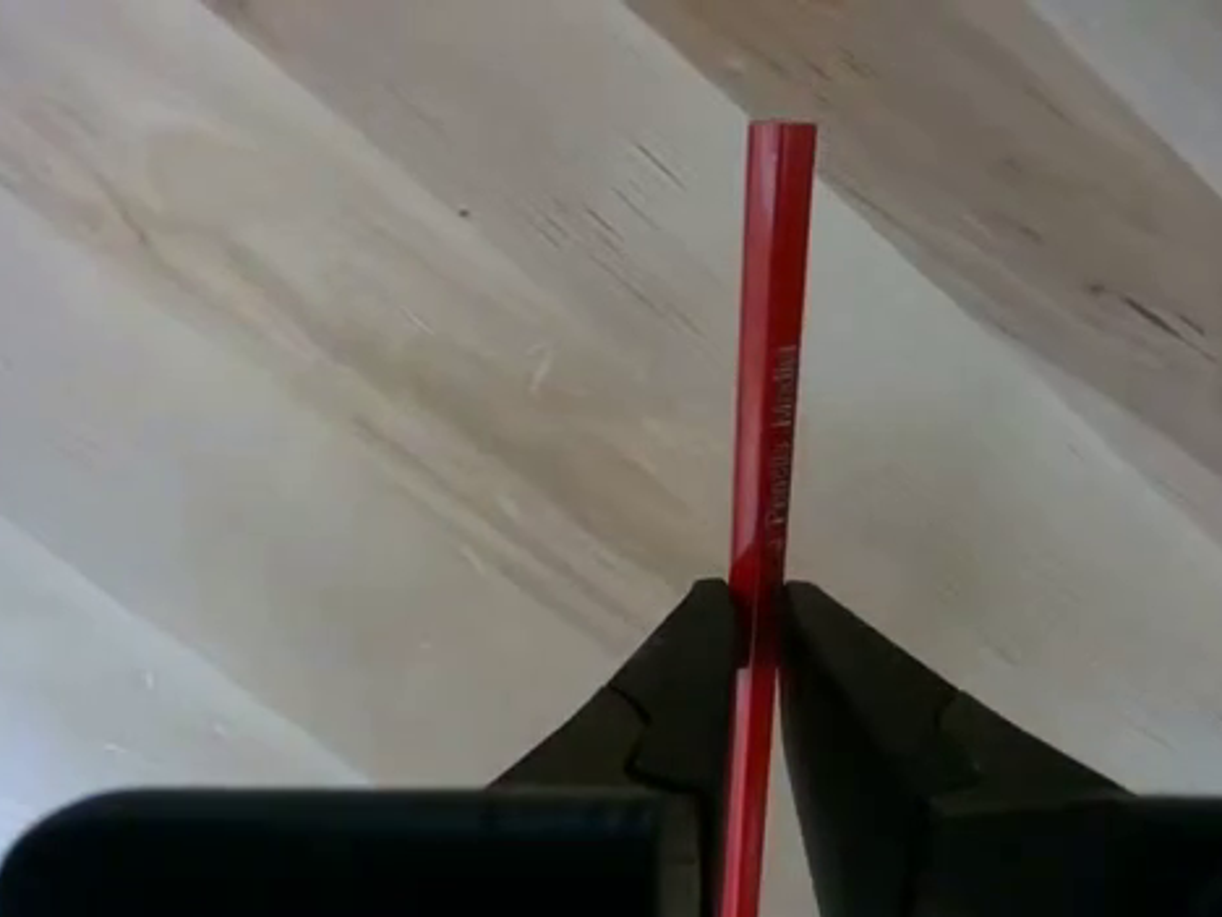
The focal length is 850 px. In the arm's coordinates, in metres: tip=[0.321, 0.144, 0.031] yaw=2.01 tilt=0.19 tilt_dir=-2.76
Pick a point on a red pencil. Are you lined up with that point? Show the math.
Red pencil: at (782, 142)
Going straight down, the gripper lands at: (747, 546)
Gap right in the picture ≈ -0.001 m
Gap up in the picture ≈ 0.058 m
Picture right, in the arm's axes = (cos(yaw), sin(yaw)) = (cos(2.01), sin(2.01)) = (-0.425, 0.905)
Picture up, in the arm's axes = (-sin(yaw), cos(yaw)) = (-0.905, -0.425)
Move = gap right * picture right + gap up * picture up = -0.001 * (-0.425, 0.905) + 0.058 * (-0.905, -0.425) = (-0.052, -0.026) m
New position = tip + move = (0.321, 0.144) + (-0.052, -0.026) = (0.269, 0.118) m
Distance to move = sqrt((-0.052)^2 + (-0.026)^2) = 0.058 m
Lined up (within 0.02 m)? 0.058 >= 0.02, so no
